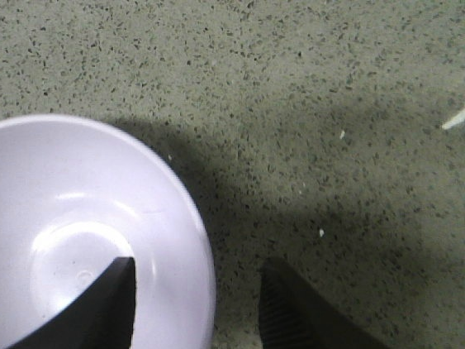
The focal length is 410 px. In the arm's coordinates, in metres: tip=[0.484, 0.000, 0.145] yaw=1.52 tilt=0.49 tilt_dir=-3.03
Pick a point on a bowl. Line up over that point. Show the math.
Bowl: at (47, 196)
Where the gripper would land: (206, 276)
Error right in the picture ≈ -0.080 m
Error up in the picture ≈ 0.032 m
Picture right, in the arm's axes = (cos(yaw), sin(yaw)) = (cos(1.52), sin(1.52)) = (0.051, 0.999)
Picture up, in the arm's axes = (-sin(yaw), cos(yaw)) = (-0.999, 0.051)
Move = error right * picture right + error up * picture up = -0.080 * (0.051, 0.999) + 0.032 * (-0.999, 0.051) = (-0.036, -0.078) m
Target = tip + move = (0.484, 0.000) + (-0.036, -0.078) = (0.448, -0.078) m
Distance to move = sqrt((-0.036)^2 + (-0.078)^2) = 0.086 m
Lined up before moving (within 0.02 m)? 0.086 >= 0.02, so no
